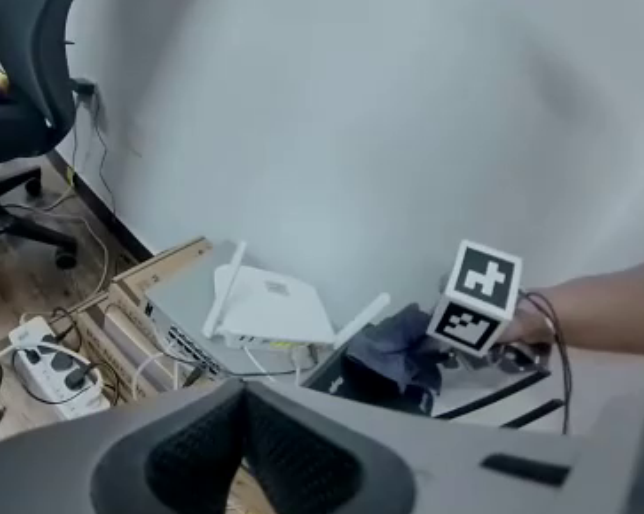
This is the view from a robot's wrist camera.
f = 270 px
Please report the distance between the lens and the spot at <306, 128>. (in millimeters) Digits only. 410
Range to the spot at <36, 348>? (in millimeters) Digits only. 278
Depth reading at the spot at <446, 311>? (in millimeters) Digits only. 257
Depth to the spot at <194, 277>, please. (in millimeters) Digits only. 351
